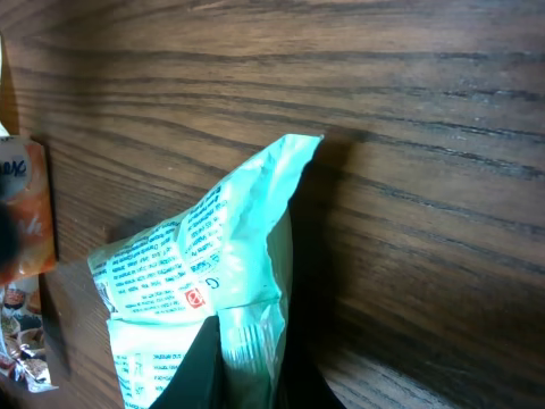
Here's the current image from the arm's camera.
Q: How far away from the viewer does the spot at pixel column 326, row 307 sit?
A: Roughly 0.097 meters from the viewpoint.
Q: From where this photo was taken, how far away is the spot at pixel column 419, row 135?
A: It's about 0.074 meters away.
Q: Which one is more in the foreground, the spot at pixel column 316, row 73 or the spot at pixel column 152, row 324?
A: The spot at pixel column 316, row 73 is closer to the camera.
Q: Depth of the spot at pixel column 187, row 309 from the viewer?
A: Estimated at 0.101 meters.
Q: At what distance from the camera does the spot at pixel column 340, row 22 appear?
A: Approximately 0.078 meters.
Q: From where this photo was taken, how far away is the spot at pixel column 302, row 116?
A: Looks like 0.089 meters.
